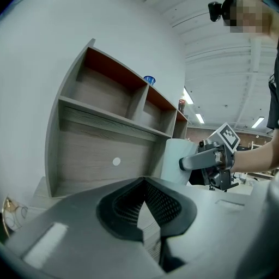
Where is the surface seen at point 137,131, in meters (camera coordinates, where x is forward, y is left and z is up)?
(0.514, 0.012, 0.050)

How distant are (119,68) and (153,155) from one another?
1.968 feet

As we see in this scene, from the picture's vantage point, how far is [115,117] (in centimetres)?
29.9

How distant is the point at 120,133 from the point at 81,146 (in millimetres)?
210

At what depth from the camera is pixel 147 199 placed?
3.80 inches

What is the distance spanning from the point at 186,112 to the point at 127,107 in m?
4.45

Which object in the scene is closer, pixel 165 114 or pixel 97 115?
pixel 97 115

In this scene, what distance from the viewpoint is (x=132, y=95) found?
17.79 inches

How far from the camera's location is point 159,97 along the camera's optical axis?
0.46m

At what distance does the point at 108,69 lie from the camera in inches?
11.81

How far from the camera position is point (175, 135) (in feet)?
2.61

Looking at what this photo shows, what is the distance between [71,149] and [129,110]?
0.34m

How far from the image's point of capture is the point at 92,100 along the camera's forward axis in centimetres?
33.8

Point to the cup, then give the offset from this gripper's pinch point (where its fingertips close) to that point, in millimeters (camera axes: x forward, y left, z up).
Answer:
(176, 161), offset (44, -59, 7)

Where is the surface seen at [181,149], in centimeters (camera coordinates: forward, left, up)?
(15.4, -8.6, -2.1)

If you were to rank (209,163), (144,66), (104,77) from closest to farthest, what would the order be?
(209,163), (104,77), (144,66)

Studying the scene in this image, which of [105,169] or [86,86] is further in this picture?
[105,169]

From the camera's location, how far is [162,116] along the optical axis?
0.63 meters
